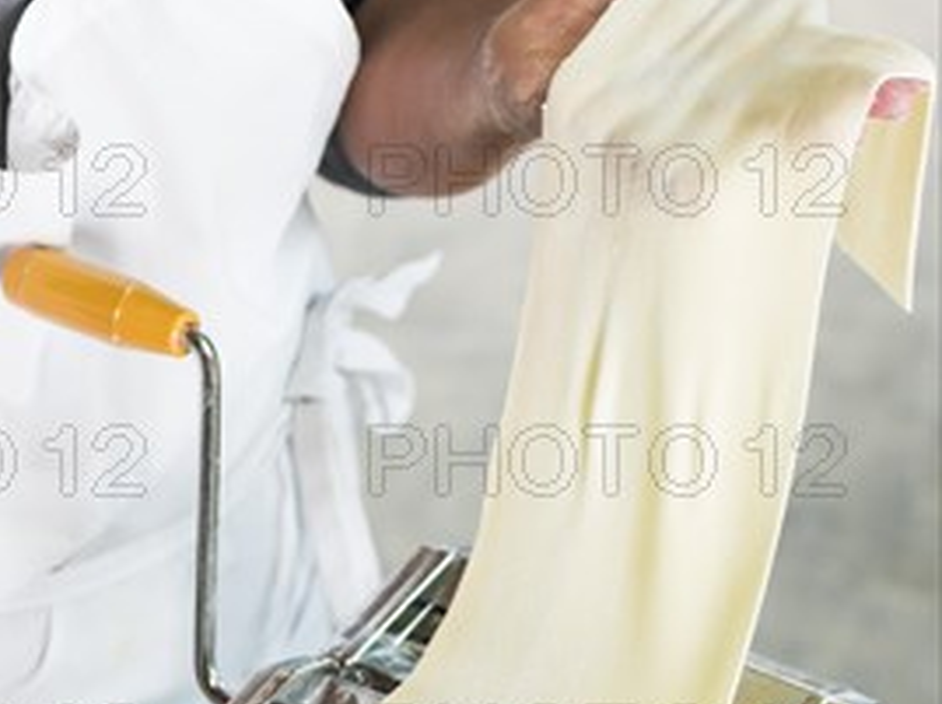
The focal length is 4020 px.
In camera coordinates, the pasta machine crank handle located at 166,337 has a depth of 1.47 m.
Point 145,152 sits 1.60 m from the camera.
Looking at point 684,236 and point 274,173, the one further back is point 274,173.
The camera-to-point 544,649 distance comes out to 1.43 m.
